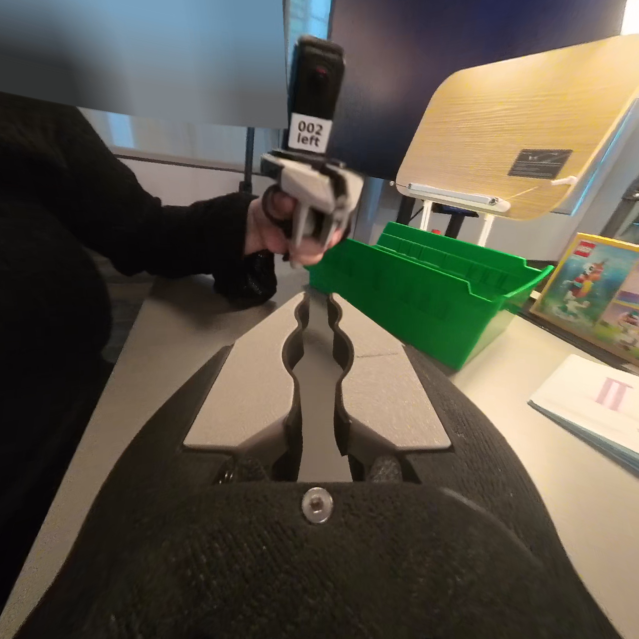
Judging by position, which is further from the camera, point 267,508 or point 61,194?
point 61,194

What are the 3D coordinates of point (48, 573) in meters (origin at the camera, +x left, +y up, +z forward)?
(0.127, -0.120, 0.126)

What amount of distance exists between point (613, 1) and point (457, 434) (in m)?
2.365

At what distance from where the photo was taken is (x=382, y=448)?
65 millimetres

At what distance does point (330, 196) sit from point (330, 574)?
6.54 inches

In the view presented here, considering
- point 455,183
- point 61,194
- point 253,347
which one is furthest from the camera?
point 455,183

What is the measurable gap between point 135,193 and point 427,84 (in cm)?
153.0

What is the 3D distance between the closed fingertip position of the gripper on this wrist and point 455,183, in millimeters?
496

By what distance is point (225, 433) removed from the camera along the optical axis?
0.067 metres

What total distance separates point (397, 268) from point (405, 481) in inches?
10.93

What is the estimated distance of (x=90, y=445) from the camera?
7.09 inches

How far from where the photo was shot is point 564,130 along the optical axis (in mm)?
382

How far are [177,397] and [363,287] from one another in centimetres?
31.2

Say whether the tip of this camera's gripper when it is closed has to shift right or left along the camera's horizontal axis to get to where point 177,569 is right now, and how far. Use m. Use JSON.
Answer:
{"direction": "left", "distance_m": 0.022}

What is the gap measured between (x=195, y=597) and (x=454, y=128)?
2.277ft

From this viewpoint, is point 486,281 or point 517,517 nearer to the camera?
point 517,517

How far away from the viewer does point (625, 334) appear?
1.231 feet

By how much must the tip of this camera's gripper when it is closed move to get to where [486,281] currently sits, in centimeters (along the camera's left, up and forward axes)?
(-26.6, 4.7, 27.2)

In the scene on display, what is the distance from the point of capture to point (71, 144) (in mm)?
260

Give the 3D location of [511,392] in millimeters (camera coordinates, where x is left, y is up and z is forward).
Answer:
(-204, -78, 285)

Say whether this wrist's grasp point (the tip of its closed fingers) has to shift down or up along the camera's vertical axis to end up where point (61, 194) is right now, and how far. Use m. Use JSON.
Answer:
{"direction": "up", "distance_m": 0.109}

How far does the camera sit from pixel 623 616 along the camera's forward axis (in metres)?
0.140

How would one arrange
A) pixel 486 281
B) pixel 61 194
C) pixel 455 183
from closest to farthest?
pixel 61 194 < pixel 486 281 < pixel 455 183

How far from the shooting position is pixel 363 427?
0.068m

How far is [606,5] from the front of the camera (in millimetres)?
1271

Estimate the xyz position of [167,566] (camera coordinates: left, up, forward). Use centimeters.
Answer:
(2.4, -3.9, 4.3)
